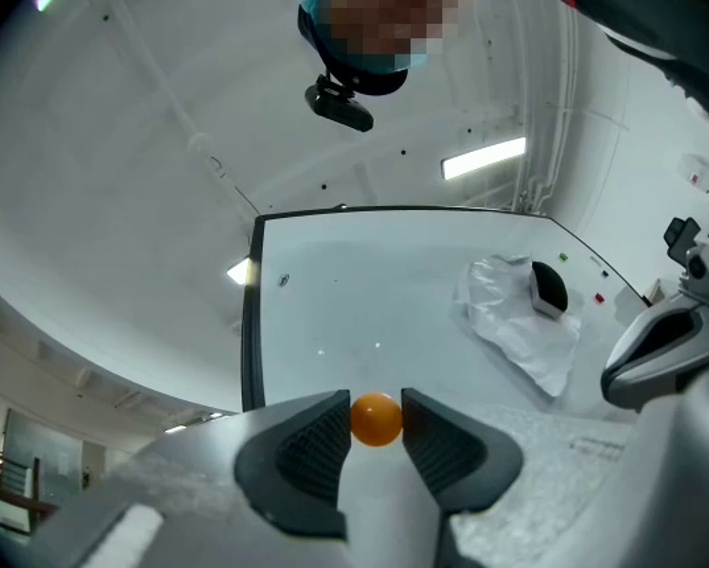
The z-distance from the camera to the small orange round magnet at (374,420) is 9.4 centimeters.
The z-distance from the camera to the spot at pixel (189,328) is 255.9 centimeters.
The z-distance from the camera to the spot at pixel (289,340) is 20.3 centimeters.
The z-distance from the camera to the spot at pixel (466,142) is 225.1 centimeters.
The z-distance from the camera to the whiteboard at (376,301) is 24.7 centimeters.
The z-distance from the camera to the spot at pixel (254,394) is 15.8 centimeters.
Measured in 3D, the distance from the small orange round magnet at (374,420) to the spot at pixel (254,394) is 12.3 centimeters.
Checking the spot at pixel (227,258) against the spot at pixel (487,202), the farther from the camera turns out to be the spot at pixel (487,202).
